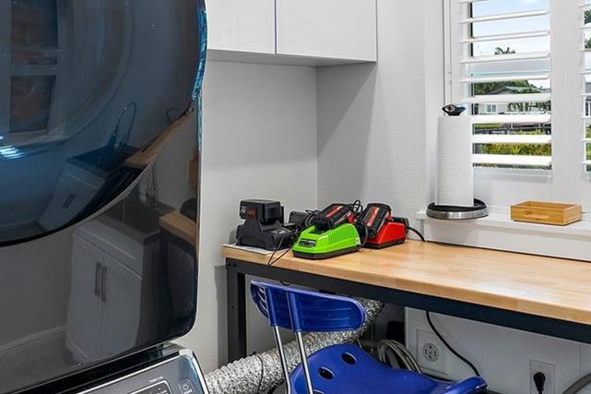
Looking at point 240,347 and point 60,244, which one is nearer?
point 60,244

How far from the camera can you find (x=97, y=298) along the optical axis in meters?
0.77

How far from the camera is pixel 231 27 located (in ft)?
6.49

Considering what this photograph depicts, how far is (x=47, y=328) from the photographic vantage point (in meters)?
0.73

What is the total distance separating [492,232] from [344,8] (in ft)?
3.12

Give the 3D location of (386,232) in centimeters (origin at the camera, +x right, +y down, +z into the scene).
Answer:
(32, 11, 227)

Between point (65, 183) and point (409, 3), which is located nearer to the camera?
point (65, 183)

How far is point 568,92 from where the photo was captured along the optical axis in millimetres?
2084

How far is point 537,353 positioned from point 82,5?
191 centimetres

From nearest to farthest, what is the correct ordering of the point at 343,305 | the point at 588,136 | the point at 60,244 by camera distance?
1. the point at 60,244
2. the point at 343,305
3. the point at 588,136

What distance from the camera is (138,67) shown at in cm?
78

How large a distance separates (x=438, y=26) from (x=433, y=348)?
1.19 meters

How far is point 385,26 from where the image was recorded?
243cm

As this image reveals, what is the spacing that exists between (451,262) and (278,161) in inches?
34.0

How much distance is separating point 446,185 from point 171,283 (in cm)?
158

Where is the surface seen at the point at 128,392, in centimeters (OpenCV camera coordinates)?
(-17, 21, 79)

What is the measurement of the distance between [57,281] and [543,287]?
1318mm

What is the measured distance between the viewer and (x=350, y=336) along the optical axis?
226 cm

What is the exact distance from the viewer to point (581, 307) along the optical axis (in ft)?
4.88

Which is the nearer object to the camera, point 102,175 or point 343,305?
point 102,175

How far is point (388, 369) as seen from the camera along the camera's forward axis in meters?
2.05

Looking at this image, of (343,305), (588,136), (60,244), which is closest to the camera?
(60,244)

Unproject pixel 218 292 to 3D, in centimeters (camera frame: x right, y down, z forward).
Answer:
(-25, 31, 240)
